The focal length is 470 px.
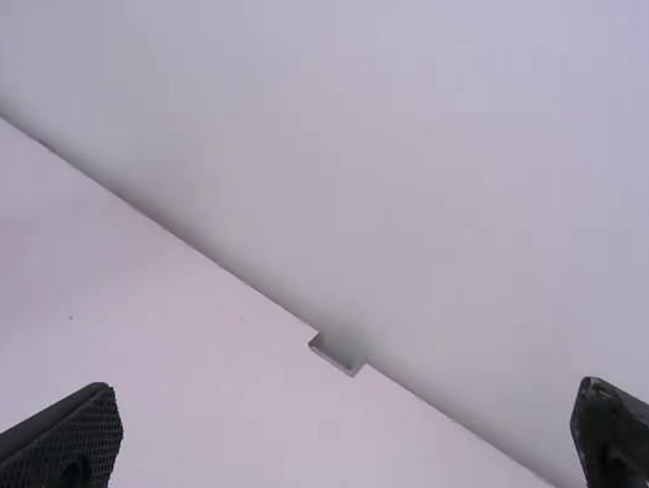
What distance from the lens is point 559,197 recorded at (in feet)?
1.301

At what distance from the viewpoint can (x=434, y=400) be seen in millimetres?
548

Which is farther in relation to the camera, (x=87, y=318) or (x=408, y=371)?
(x=408, y=371)

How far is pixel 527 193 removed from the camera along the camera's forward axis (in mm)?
410

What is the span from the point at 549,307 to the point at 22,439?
44.7 cm

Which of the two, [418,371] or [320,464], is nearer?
[320,464]

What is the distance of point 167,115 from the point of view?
1.993ft

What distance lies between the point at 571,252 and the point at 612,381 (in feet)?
0.435

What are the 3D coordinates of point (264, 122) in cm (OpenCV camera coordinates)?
(-6.8, -13.7, 53.3)

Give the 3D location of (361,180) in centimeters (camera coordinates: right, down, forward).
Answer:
(3.9, -6.7, 49.3)

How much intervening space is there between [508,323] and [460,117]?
207 mm

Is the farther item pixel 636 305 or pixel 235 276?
pixel 235 276

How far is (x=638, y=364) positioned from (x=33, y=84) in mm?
878

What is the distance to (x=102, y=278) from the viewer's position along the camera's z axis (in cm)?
54.8

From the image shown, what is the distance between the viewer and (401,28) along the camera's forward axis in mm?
416

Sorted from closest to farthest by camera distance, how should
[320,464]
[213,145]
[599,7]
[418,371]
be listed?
[599,7], [320,464], [418,371], [213,145]

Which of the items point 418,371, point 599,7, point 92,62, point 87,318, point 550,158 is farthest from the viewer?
point 92,62

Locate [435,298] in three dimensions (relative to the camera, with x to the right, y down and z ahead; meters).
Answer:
(0.118, 0.057, 0.498)

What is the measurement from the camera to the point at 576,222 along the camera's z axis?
0.397 m

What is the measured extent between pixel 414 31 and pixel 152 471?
43.3cm

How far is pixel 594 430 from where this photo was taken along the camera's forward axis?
0.280 feet

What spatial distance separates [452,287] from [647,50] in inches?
10.33

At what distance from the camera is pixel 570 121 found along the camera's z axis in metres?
0.372
